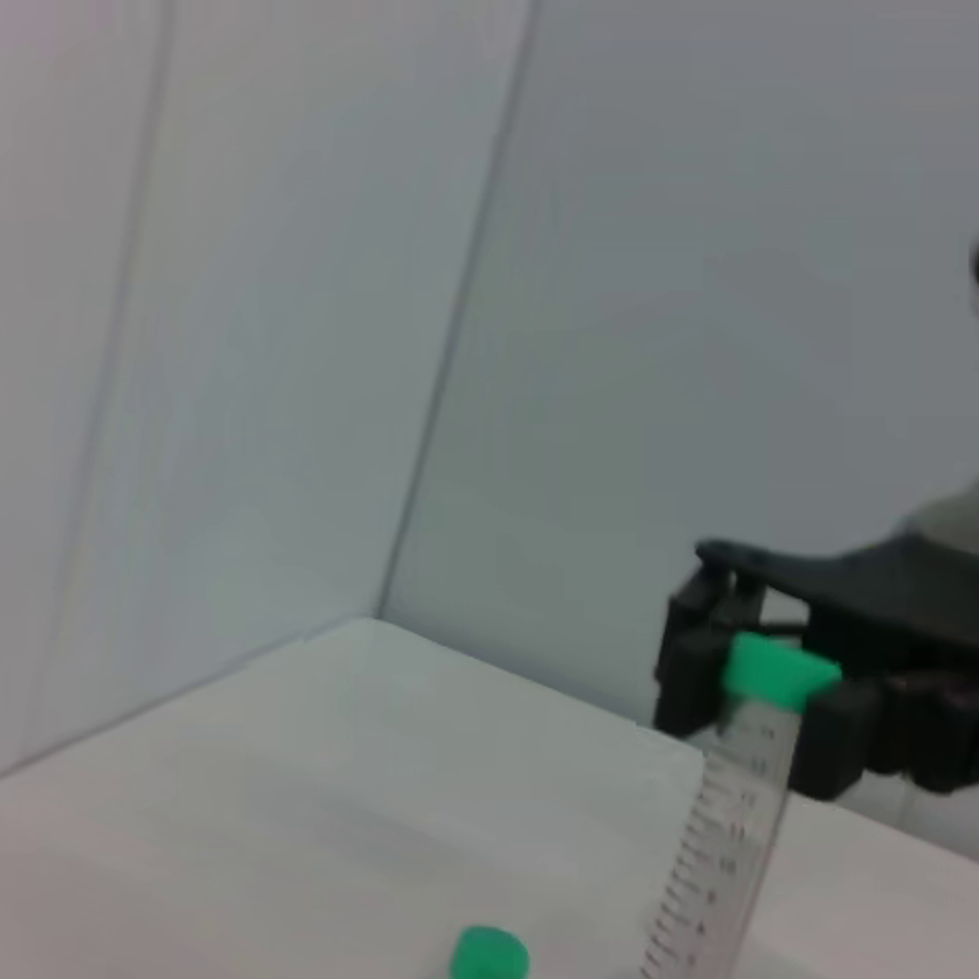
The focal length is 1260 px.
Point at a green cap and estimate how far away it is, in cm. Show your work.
Pixel: (489, 965)
Endpoints: (452, 962), (528, 962)
Apparent size = 528 - 452 = 76 px
Real size ≈ 2.1 cm
Distance from the camera = focal length × real size / apparent size = 1260 × 2.1 / 76 = 34.8 cm
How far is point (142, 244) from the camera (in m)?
0.544
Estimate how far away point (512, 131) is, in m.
0.871
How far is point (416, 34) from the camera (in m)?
0.706
